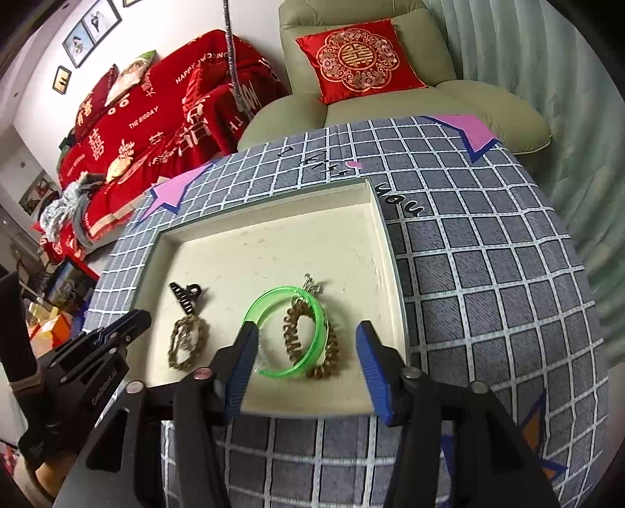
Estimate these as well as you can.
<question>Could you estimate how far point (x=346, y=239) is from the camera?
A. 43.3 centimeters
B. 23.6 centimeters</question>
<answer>B.</answer>
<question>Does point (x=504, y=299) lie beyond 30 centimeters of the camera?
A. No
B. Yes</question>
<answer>A.</answer>
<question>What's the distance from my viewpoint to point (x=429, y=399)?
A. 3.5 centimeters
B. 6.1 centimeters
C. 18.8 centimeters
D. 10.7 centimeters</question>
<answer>B.</answer>
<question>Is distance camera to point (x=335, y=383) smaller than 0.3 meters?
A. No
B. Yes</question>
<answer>B.</answer>
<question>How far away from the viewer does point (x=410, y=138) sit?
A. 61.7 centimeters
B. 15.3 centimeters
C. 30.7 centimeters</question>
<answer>C.</answer>
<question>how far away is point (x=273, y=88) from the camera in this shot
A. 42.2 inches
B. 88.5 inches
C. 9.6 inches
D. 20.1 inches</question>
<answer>A.</answer>
